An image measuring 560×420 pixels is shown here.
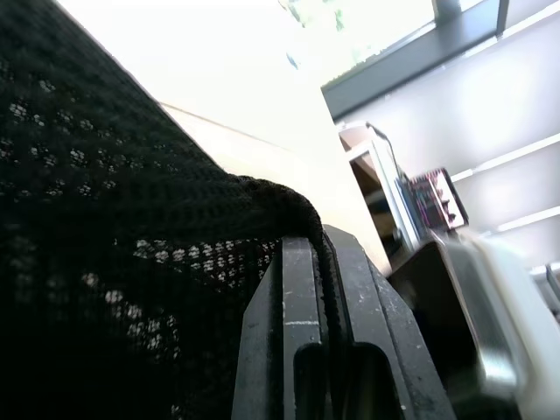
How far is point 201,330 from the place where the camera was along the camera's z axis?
0.09m

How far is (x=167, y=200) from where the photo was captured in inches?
3.28

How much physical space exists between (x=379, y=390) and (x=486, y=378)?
4.6 cm

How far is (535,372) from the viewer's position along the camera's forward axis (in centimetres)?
8.2

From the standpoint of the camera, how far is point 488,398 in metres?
0.08

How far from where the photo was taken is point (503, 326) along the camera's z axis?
0.09 metres

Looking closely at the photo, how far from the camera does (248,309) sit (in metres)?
0.06

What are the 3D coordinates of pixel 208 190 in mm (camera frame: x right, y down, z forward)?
(-19, -6, 92)

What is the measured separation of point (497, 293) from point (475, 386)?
2.5 centimetres

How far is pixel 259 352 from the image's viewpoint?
54 mm

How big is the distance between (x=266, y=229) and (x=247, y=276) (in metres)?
0.01

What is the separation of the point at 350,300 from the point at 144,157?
5.9 centimetres

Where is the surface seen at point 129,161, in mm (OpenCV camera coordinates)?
(-35, -12, 80)

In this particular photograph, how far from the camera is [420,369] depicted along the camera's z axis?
53mm

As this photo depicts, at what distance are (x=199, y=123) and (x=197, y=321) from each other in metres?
0.23

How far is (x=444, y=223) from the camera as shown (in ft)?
3.73

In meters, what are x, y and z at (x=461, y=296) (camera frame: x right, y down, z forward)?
(0.050, 0.023, 0.095)

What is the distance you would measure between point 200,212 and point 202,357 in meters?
0.04
